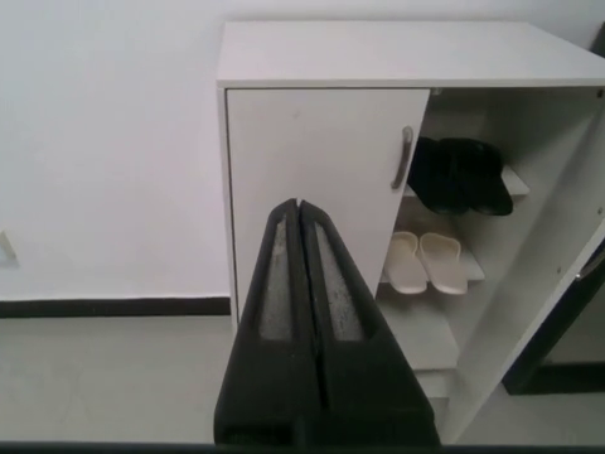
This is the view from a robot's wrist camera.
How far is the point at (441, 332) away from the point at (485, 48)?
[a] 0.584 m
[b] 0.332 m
[a] 0.584 m
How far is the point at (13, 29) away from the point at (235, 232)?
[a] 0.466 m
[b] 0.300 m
[a] 0.466 m
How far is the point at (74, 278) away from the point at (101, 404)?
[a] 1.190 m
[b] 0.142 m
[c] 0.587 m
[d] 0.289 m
[d] 0.289 m
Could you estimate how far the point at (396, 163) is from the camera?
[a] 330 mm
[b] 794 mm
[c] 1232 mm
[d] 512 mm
[d] 512 mm
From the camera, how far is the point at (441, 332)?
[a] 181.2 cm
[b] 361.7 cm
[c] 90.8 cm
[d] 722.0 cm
[c] 90.8 cm
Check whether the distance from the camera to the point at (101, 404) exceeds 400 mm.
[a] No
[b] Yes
[b] Yes
